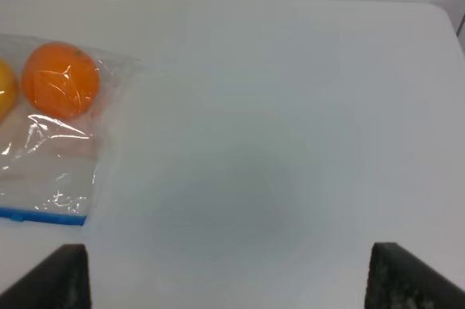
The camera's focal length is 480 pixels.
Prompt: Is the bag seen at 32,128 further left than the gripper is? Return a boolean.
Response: true

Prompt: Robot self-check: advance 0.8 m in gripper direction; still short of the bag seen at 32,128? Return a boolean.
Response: false

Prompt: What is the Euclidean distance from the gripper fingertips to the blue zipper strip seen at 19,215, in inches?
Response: 14.4 in

